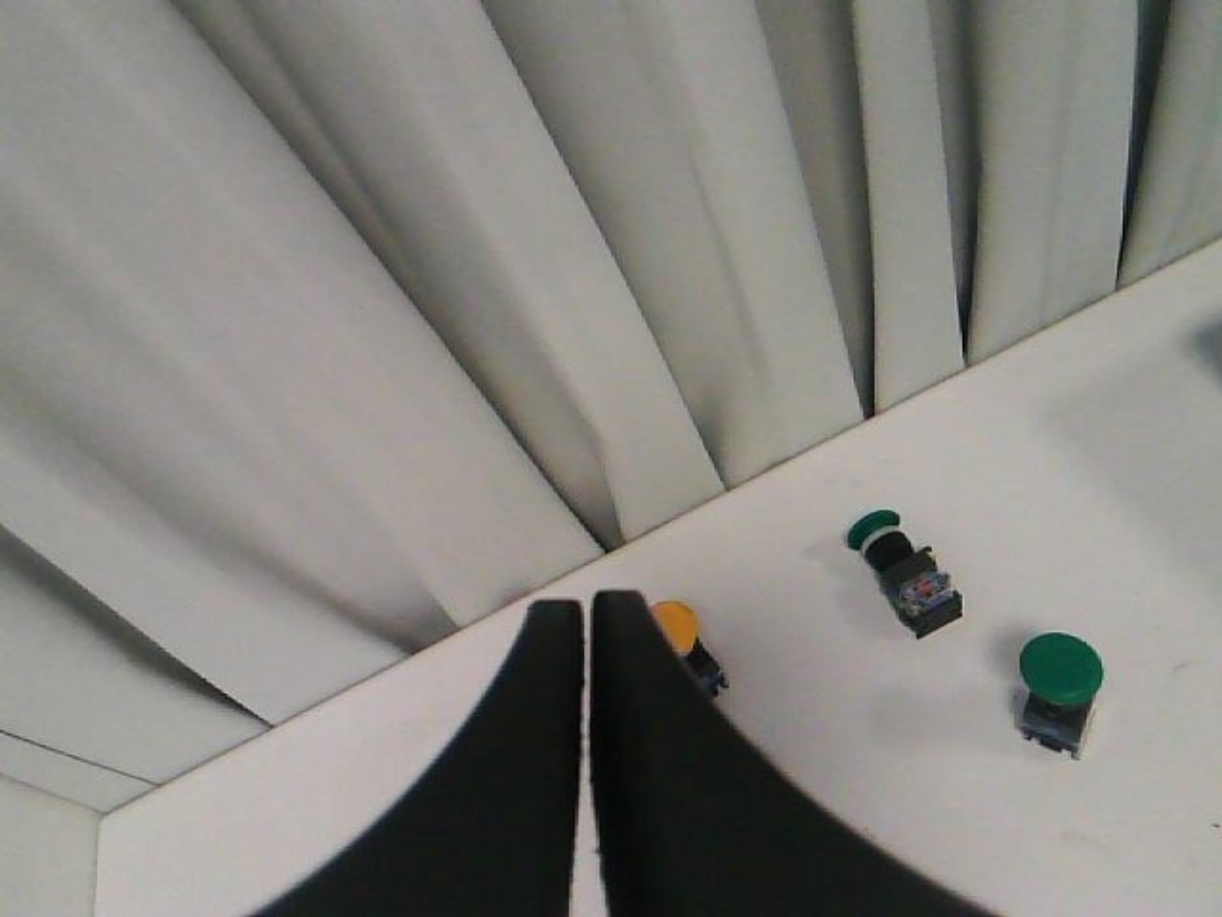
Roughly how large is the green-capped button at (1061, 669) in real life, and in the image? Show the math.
True size ≈ 3.6 cm
Edges: (1061, 633), (1061, 703)
Size in the image = 703 - 633 = 70 px
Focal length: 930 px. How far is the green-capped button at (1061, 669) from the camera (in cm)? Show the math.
Depth = focal length · true size / size in the image = 930 · 3.6 / 70 = 47.8 cm
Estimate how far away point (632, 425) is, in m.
0.616
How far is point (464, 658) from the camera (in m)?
0.707
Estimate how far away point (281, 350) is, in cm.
49.1
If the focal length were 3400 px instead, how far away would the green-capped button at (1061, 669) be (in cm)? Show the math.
Depth = focal length · true size / size in the image = 3400 · 3.6 / 70 = 174.9 cm
